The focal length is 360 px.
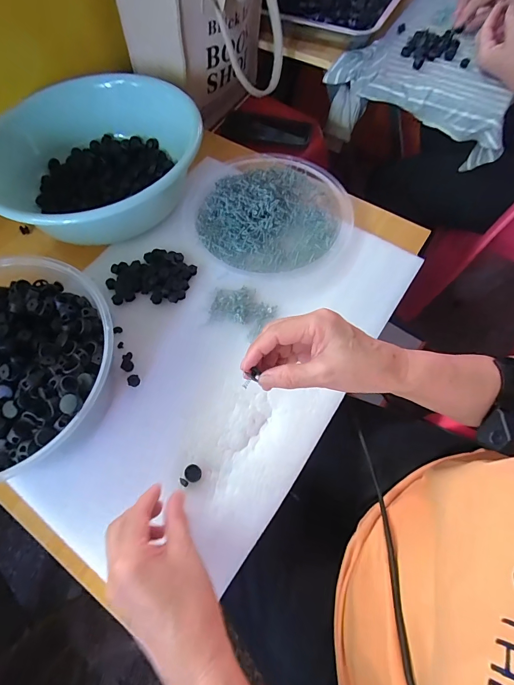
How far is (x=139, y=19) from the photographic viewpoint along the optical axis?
53.7 cm

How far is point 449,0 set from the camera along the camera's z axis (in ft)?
2.250

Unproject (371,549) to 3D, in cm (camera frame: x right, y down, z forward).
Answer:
(11.3, 20.8, 36.7)

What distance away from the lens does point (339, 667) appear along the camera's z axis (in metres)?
0.334

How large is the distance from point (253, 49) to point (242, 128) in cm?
14.5

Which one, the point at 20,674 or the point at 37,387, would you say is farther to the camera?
the point at 20,674

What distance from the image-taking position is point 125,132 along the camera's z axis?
0.594m

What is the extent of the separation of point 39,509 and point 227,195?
0.464 meters

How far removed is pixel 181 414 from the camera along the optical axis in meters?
0.420

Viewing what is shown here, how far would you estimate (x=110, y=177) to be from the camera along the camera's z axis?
0.544 metres

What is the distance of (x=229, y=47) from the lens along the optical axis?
579 mm

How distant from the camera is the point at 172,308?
0.477 metres

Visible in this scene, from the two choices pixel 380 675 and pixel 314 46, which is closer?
pixel 380 675

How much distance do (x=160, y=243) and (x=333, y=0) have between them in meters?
0.635

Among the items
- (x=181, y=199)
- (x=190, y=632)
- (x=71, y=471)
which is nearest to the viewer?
(x=190, y=632)

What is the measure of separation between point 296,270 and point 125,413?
0.953 ft

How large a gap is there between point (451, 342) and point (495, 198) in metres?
0.483

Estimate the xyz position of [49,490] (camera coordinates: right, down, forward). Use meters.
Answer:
(-0.222, 0.158, 0.366)

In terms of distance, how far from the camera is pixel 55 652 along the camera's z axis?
71.0 cm

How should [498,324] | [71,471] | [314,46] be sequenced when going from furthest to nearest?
[498,324] → [314,46] → [71,471]

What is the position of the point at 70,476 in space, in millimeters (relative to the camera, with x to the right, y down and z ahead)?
(-204, 146, 375)

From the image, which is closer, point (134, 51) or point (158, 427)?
point (158, 427)

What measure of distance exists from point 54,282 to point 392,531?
0.459 meters
